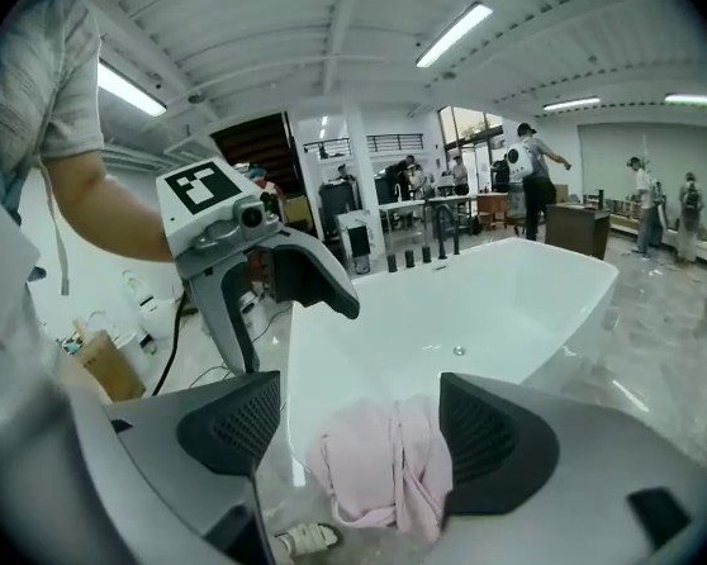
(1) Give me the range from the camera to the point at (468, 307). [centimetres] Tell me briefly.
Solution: The point at (468, 307) is at a depth of 104 centimeters.
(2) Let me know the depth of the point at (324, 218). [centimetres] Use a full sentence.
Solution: In this image, the depth of the point at (324, 218) is roughly 320 centimeters.
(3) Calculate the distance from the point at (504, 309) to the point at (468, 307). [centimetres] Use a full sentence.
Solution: The direct distance between the point at (504, 309) and the point at (468, 307) works out to 33 centimeters.
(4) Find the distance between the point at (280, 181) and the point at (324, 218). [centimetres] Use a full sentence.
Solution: The distance of the point at (280, 181) from the point at (324, 218) is about 139 centimeters.
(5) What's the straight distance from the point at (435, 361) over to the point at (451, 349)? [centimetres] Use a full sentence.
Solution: The straight-line distance between the point at (435, 361) and the point at (451, 349) is 14 centimeters.
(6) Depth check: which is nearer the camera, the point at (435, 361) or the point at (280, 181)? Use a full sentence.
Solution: Of the point at (435, 361) and the point at (280, 181), nearest the camera position is the point at (435, 361).
